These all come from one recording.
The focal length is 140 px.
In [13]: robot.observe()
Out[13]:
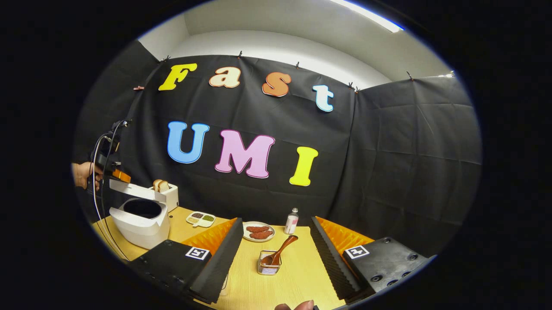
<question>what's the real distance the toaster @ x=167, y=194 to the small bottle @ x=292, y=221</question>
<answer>28.6 inches.</answer>
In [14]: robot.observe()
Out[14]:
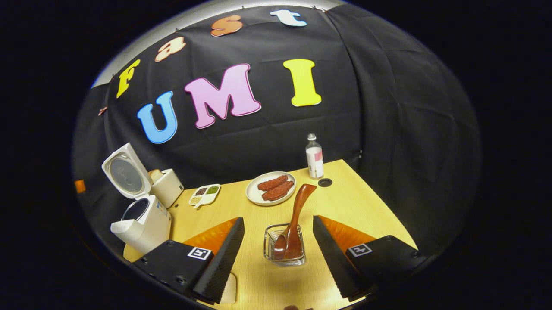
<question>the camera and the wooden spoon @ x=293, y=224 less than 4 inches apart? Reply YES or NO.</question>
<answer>NO.</answer>
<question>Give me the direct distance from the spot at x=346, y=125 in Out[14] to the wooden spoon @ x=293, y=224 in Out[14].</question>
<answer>27.4 inches.</answer>
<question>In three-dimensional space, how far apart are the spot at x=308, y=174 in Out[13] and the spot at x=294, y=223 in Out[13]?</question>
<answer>16.4 inches.</answer>
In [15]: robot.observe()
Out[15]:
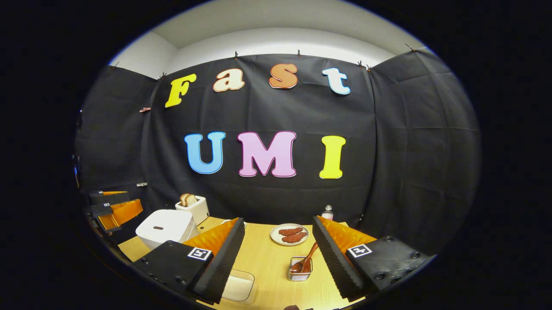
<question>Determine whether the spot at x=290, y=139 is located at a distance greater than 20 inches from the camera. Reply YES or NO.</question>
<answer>YES.</answer>
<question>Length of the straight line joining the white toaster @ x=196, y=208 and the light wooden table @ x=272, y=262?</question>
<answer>21.5 inches.</answer>
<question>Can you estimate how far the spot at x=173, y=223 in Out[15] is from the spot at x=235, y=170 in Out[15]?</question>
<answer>21.4 inches.</answer>
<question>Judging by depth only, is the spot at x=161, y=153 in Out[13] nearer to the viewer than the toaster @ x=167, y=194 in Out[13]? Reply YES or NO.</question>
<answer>NO.</answer>
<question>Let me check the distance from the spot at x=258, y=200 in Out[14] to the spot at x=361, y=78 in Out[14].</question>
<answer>35.0 inches.</answer>
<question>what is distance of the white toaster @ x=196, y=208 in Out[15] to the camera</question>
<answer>26.3 inches.</answer>
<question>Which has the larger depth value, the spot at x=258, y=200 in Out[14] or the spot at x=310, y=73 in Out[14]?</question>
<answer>The spot at x=310, y=73 in Out[14].</answer>
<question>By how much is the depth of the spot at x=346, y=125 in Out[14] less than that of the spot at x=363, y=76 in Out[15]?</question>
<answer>4.4 inches.</answer>
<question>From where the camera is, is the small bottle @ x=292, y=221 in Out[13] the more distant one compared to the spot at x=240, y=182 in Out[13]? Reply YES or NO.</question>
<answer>NO.</answer>
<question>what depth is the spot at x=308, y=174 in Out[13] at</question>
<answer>37.8 inches.</answer>
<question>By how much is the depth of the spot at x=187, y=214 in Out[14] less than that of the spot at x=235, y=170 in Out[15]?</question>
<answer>15.7 inches.</answer>
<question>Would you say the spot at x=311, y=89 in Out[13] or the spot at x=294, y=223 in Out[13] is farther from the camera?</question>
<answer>The spot at x=311, y=89 in Out[13].</answer>
